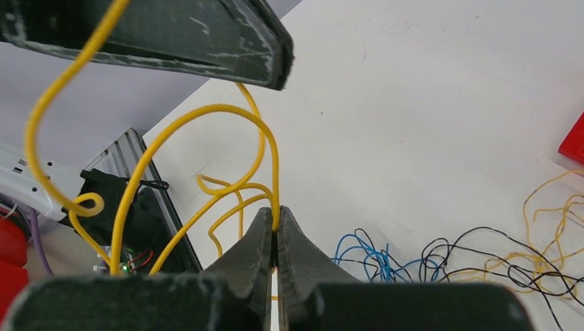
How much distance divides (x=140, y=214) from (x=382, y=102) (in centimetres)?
39.6

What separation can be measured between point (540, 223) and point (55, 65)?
0.77 m

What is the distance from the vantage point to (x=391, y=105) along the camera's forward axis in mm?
485

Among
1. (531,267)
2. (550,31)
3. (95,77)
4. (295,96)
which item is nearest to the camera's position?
(531,267)

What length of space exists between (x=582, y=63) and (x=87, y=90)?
0.78 m

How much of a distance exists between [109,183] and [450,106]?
459 millimetres

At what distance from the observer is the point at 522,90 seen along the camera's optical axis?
1.368ft

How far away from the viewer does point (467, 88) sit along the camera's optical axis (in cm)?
45.0

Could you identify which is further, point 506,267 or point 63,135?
point 63,135

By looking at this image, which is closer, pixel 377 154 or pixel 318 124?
pixel 377 154

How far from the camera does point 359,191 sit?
0.43 metres

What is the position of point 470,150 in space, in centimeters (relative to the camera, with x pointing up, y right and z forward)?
(1.7, 20.4, 40.2)

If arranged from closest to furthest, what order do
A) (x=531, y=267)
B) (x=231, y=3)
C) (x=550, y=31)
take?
1. (x=231, y=3)
2. (x=531, y=267)
3. (x=550, y=31)

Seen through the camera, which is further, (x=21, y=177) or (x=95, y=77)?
(x=95, y=77)

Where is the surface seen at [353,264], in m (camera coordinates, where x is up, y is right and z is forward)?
(-0.111, 0.068, 0.385)

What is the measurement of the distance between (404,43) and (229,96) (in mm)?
321

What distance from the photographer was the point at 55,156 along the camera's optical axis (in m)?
0.71

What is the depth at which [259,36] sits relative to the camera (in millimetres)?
100

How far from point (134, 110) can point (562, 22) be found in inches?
29.14

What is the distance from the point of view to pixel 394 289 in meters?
0.03

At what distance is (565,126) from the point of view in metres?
0.37

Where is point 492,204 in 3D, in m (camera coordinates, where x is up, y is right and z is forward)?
(-0.040, 0.206, 0.360)

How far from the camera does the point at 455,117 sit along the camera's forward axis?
433mm
